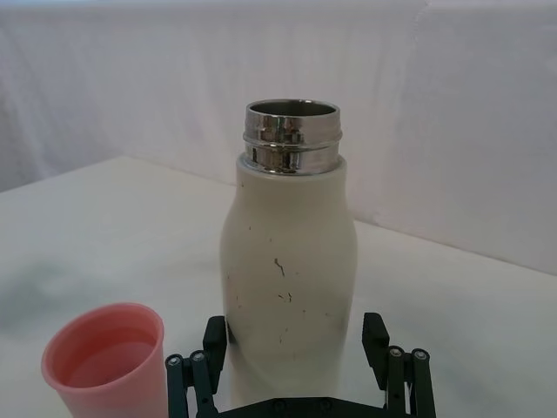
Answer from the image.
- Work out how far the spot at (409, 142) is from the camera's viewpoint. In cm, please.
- 42.8 centimeters
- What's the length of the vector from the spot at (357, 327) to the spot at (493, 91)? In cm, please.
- 28.7 centimeters
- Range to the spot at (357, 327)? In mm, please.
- 334 millimeters
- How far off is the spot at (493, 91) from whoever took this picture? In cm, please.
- 36.2 centimeters
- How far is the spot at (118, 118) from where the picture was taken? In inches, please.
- 28.0 inches
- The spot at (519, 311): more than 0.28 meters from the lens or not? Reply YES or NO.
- YES
